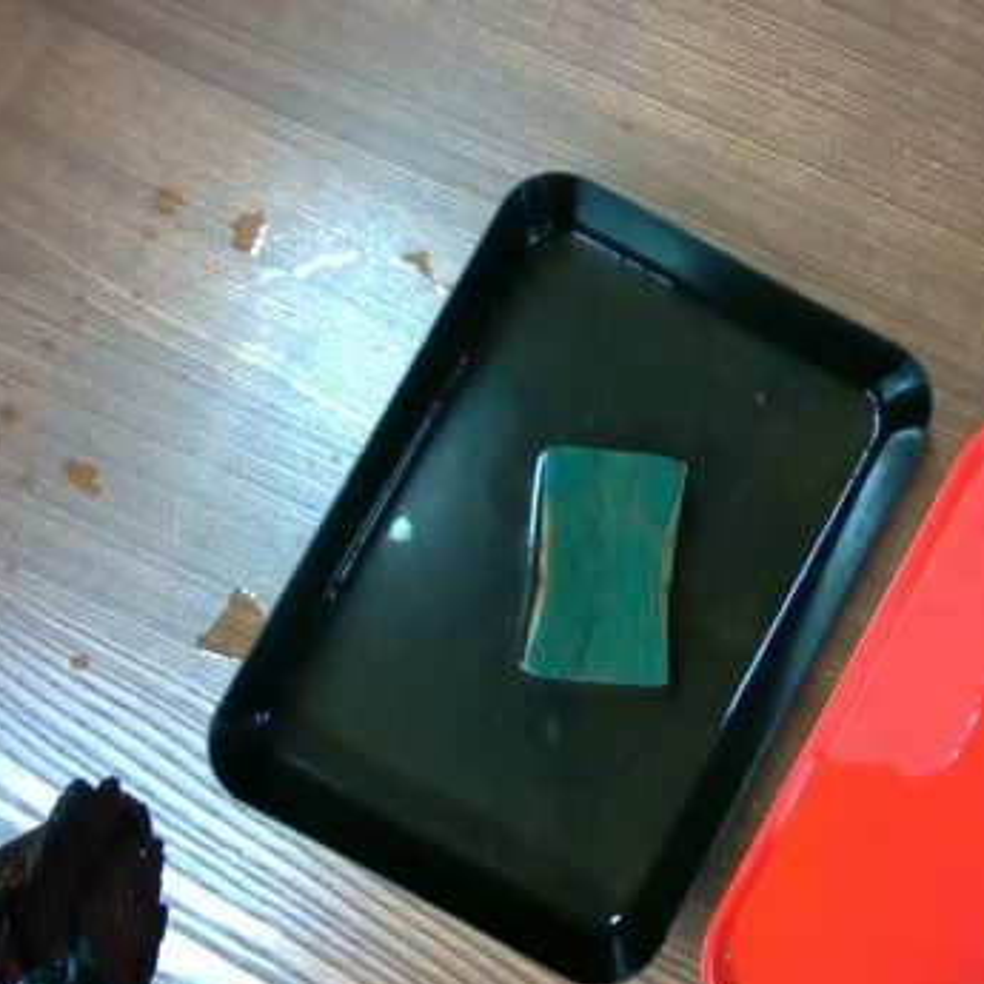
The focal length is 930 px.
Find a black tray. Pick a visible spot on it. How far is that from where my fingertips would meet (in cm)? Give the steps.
Where the fingertips would meet: pixel (608, 843), depth ≈ 9.5 cm
Black tray: pixel (531, 794), depth ≈ 38.0 cm
Forward = object depth - fingertip depth = 38.0 - 9.5 = 28.5 cm
Right of the fingertips ≈ -3.4 cm
Down from the fingertips ≈ 8.1 cm
Total distance = √(forward² + right² + down²) = √(28.5² + (-3.4)² + 8.1²) = 29.8 cm
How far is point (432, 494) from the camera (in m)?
0.388
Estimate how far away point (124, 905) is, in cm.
9.0
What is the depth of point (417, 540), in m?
0.386
